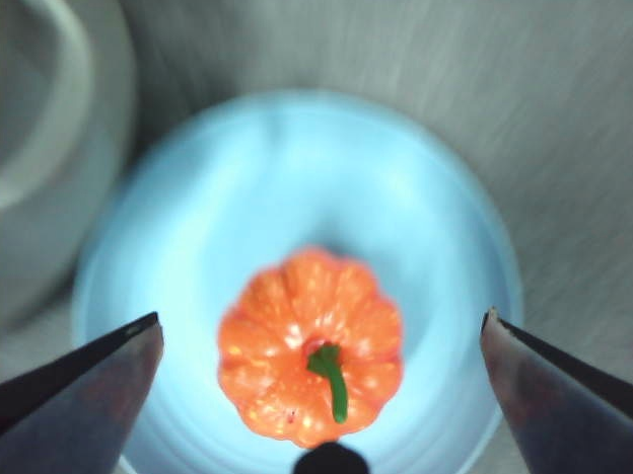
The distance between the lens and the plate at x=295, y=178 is 0.240 metres.
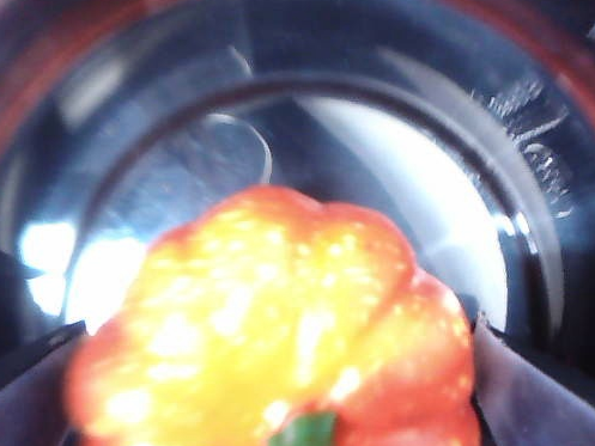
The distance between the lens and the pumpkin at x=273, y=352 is 0.088 metres.
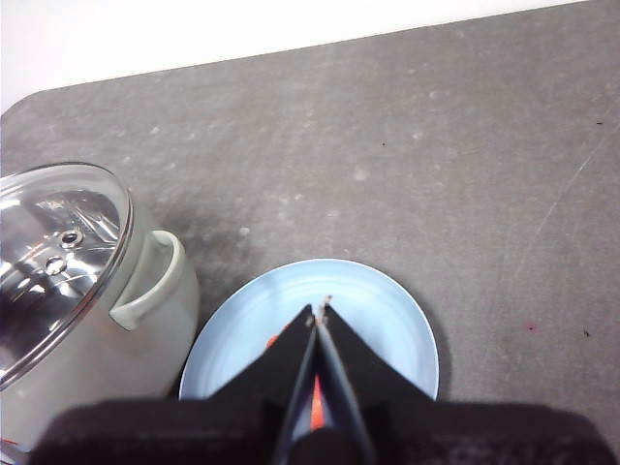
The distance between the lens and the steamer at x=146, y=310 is 0.289 metres.
